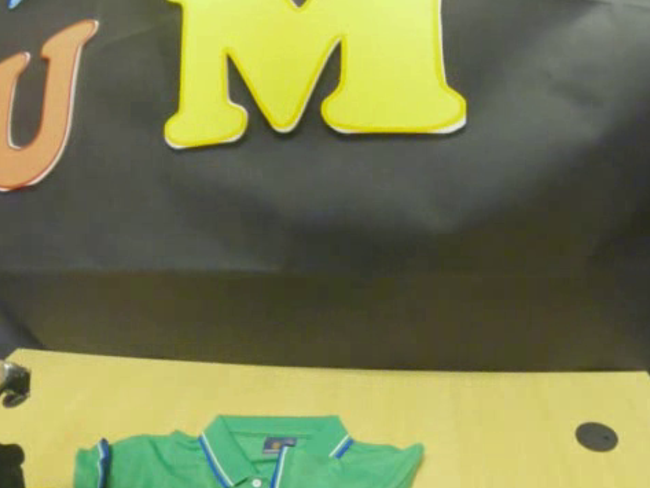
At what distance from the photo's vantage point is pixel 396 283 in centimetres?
49.4

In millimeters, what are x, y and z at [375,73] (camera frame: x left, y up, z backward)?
(-43, 203, -422)

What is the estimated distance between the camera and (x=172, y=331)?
0.596 meters

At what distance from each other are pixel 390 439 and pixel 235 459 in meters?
0.176

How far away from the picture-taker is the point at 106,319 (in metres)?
0.608

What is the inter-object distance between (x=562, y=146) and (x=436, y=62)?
0.158m

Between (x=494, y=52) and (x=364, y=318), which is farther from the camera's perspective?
(x=364, y=318)

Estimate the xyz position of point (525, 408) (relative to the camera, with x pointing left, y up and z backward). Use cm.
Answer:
(-24.5, -22.2, -46.0)

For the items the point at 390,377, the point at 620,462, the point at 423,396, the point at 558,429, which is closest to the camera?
the point at 620,462

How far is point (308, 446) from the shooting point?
0.427 m

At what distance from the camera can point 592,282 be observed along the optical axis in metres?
0.445

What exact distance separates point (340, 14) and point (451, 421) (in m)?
0.537

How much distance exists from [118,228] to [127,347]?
223 mm

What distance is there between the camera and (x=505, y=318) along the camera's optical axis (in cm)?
49.4

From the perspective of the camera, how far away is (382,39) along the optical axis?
41.1 centimetres

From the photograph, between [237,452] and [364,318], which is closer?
[237,452]

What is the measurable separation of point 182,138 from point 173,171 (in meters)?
0.046

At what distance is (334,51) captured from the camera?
0.427 m

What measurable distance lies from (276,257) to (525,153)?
299 millimetres

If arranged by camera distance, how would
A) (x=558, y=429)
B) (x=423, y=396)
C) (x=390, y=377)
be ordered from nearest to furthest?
(x=558, y=429)
(x=423, y=396)
(x=390, y=377)

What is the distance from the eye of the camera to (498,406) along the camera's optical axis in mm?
472

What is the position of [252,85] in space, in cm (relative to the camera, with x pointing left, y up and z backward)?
(8.5, 20.2, -45.5)

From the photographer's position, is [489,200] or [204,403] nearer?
[489,200]
